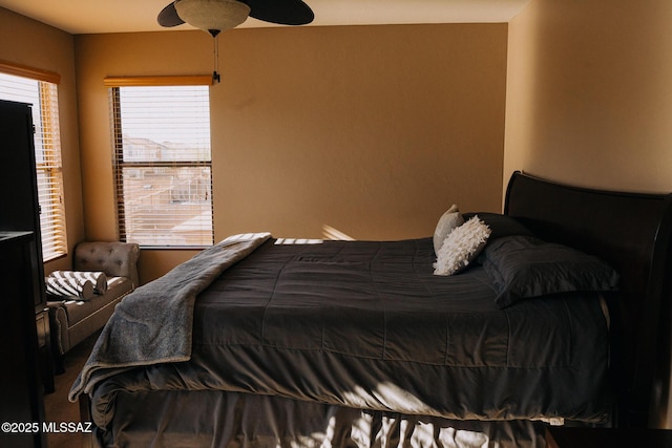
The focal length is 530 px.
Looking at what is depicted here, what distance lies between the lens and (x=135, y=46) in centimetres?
484

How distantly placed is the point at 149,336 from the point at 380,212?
2.94m

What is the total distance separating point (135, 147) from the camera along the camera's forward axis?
5043 mm

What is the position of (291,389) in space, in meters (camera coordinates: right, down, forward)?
(-0.18, 0.67, 2.17)

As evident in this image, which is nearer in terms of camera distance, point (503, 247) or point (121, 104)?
point (503, 247)

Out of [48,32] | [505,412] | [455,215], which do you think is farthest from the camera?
[48,32]

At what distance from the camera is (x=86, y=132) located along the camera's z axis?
16.3ft

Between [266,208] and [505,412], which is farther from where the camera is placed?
[266,208]

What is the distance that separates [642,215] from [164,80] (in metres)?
4.09

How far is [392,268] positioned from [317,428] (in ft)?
3.89

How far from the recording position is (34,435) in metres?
2.08

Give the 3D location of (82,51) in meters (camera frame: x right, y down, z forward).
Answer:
(-2.33, -1.58, 4.89)

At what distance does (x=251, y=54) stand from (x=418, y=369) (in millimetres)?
3553

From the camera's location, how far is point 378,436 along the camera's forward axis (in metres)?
2.19

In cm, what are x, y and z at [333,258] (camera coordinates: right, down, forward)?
(-2, 22, 340)

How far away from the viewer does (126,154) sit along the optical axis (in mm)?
5055

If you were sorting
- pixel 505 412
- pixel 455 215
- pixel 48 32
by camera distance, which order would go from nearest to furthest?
pixel 505 412
pixel 455 215
pixel 48 32

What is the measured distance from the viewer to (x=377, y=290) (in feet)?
8.65

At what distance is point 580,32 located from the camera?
3.01m

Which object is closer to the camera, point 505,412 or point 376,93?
point 505,412

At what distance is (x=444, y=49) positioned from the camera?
4648mm

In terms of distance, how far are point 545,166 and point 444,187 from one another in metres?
1.28

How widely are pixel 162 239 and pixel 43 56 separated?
1856 mm
